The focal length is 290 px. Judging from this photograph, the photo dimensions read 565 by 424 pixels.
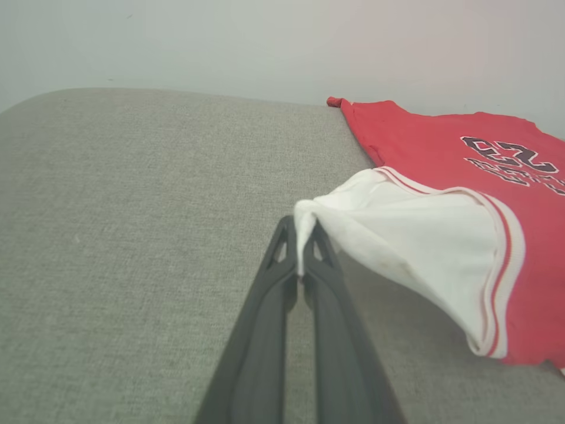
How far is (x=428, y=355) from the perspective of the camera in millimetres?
159

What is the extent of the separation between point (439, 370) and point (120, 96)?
432 mm

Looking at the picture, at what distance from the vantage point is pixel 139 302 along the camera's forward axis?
174 mm

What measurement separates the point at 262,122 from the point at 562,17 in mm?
547

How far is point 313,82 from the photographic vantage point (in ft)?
1.711

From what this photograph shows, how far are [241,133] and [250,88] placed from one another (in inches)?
10.89

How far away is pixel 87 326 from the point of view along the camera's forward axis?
165 millimetres

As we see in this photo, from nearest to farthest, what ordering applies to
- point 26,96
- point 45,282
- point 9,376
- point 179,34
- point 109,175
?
1. point 9,376
2. point 45,282
3. point 109,175
4. point 179,34
5. point 26,96

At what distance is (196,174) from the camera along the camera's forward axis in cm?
25.2

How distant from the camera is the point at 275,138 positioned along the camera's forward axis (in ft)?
0.998

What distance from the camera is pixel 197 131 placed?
0.998 ft

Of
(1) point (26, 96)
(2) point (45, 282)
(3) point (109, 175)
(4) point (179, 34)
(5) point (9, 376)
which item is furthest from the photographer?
(1) point (26, 96)

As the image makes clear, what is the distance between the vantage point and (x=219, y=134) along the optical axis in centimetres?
30.3

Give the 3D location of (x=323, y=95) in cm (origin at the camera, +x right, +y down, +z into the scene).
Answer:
(7.7, -22.2, 53.5)

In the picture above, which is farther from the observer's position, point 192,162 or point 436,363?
point 192,162

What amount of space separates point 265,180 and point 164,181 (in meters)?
0.082

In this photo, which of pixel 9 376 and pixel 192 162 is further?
pixel 192 162

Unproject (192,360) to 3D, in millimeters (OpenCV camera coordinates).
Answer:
(-47, 77, 156)

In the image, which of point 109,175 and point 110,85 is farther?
point 110,85

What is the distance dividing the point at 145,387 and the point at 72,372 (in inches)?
1.50

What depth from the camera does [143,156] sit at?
0.268m

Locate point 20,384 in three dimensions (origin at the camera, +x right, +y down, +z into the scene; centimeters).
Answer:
(-12.8, 8.4, 14.6)

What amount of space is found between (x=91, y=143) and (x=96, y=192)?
0.251 feet
